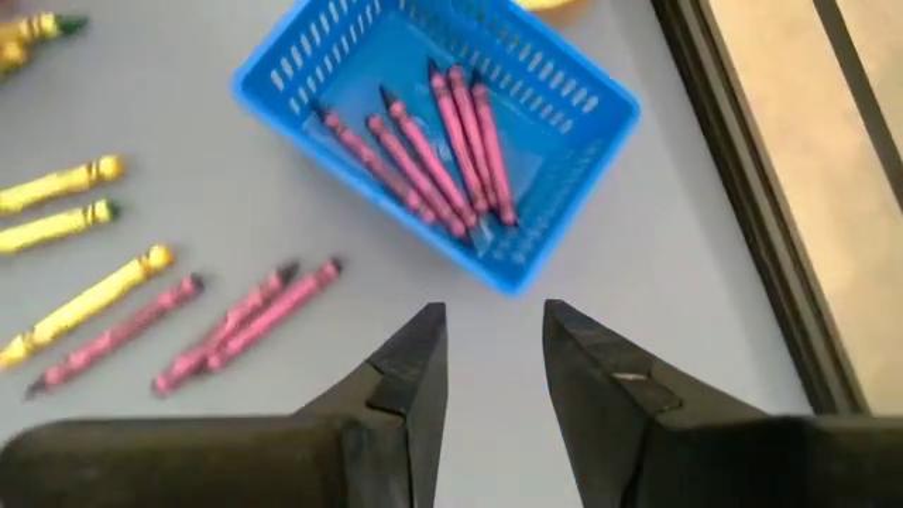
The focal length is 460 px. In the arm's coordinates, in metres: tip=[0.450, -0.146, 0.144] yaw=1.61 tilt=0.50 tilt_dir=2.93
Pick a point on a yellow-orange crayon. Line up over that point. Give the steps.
Yellow-orange crayon: pixel (74, 220)
Where the gripper would land: (434, 317)
Error right in the picture ~ -0.177 m
Error up in the picture ~ 0.047 m
Picture right, in the arm's axes = (cos(yaw), sin(yaw)) = (cos(1.61), sin(1.61)) = (-0.039, 0.999)
Picture up, in the arm's axes = (-sin(yaw), cos(yaw)) = (-0.999, -0.039)
Move = error right * picture right + error up * picture up = -0.177 * (-0.039, 0.999) + 0.047 * (-0.999, -0.039) = (-0.040, -0.179) m
Target = tip + move = (0.450, -0.146) + (-0.040, -0.179) = (0.410, -0.325) m
Distance to move = sqrt((-0.040)**2 + (-0.179)**2) = 0.183 m
Lined up before moving (within 0.02 m)? 0.183 >= 0.02, so no
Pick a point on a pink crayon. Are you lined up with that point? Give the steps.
Pink crayon: pixel (79, 360)
Where the gripper would land: (434, 317)
Error right in the picture ~ -0.172 m
Error up in the picture ~ -0.020 m
Picture right, in the arm's axes = (cos(yaw), sin(yaw)) = (cos(1.61), sin(1.61)) = (-0.039, 0.999)
Picture up, in the arm's axes = (-sin(yaw), cos(yaw)) = (-0.999, -0.039)
Move = error right * picture right + error up * picture up = -0.172 * (-0.039, 0.999) + (-0.020) * (-0.999, -0.039) = (0.027, -0.171) m
Target = tip + move = (0.450, -0.146) + (0.027, -0.171) = (0.477, -0.317) m
Distance to move = sqrt(0.027**2 + (-0.171)**2) = 0.173 m
Lined up (within 0.02 m)? 0.173 >= 0.02, so no
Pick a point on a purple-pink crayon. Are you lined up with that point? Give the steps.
Purple-pink crayon: pixel (318, 281)
Where the gripper would land: (434, 317)
Error right in the picture ~ -0.061 m
Error up in the picture ~ 0.018 m
Picture right, in the arm's axes = (cos(yaw), sin(yaw)) = (cos(1.61), sin(1.61)) = (-0.039, 0.999)
Picture up, in the arm's axes = (-sin(yaw), cos(yaw)) = (-0.999, -0.039)
Move = error right * picture right + error up * picture up = -0.061 * (-0.039, 0.999) + 0.018 * (-0.999, -0.039) = (-0.016, -0.062) m
Target = tip + move = (0.450, -0.146) + (-0.016, -0.062) = (0.434, -0.208) m
Distance to move = sqrt((-0.016)**2 + (-0.062)**2) = 0.064 m
Lined up (within 0.02 m)? 0.064 >= 0.02, so no
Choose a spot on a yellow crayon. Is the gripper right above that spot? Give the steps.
Yellow crayon: pixel (151, 263)
Where the gripper would land: (434, 317)
Error right in the picture ~ -0.141 m
Error up in the picture ~ 0.027 m
Picture right, in the arm's axes = (cos(yaw), sin(yaw)) = (cos(1.61), sin(1.61)) = (-0.039, 0.999)
Picture up, in the arm's axes = (-sin(yaw), cos(yaw)) = (-0.999, -0.039)
Move = error right * picture right + error up * picture up = -0.141 * (-0.039, 0.999) + 0.027 * (-0.999, -0.039) = (-0.021, -0.142) m
Target = tip + move = (0.450, -0.146) + (-0.021, -0.142) = (0.429, -0.288) m
Distance to move = sqrt((-0.021)**2 + (-0.142)**2) = 0.144 m
Lined up (within 0.02 m)? 0.144 >= 0.02, so no
